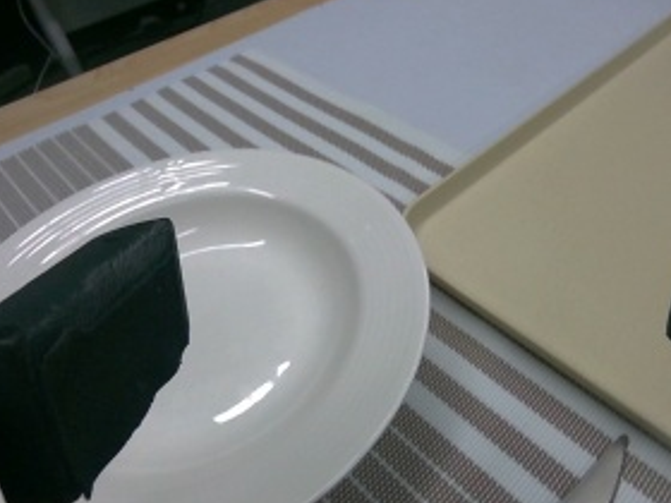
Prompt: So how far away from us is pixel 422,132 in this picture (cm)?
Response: roughly 35.8 centimeters

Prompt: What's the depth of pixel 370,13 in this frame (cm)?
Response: roughly 49.8 centimeters

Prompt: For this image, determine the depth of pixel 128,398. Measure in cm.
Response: roughly 7.6 centimeters

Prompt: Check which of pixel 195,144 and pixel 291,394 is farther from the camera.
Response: pixel 195,144

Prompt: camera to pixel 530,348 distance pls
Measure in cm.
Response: roughly 22.5 centimeters

